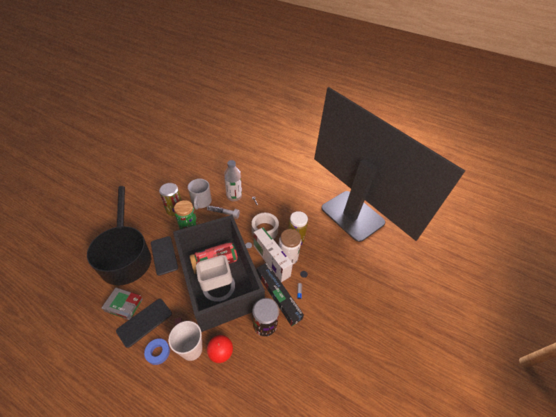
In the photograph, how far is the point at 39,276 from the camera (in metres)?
0.99

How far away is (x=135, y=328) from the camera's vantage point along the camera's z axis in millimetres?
896

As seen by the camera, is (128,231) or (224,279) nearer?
(224,279)

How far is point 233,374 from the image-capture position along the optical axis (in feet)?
2.75

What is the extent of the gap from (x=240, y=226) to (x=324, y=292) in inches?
15.47

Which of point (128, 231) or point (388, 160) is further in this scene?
point (128, 231)

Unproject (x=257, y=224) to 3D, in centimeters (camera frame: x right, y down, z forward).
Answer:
(-7.8, 6.0, 116.8)

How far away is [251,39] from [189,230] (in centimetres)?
188.8

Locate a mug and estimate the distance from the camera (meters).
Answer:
(201, 197), 1.175 meters

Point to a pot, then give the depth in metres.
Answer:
(119,251), 1.065 metres

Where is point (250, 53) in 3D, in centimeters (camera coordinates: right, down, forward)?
(-19.4, -109.0, 216.1)

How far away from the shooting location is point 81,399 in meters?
0.78

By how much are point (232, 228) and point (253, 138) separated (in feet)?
2.06

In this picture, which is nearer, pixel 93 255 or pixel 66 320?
pixel 66 320

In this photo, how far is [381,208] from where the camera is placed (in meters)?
1.08

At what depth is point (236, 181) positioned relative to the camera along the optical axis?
117.3 cm

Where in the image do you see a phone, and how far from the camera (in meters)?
[164,256], 1.057 meters

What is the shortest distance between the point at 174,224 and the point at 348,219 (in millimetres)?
669

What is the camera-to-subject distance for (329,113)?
3.526ft

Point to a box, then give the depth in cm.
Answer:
(272, 254), 99.1 cm

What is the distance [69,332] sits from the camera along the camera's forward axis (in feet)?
2.91
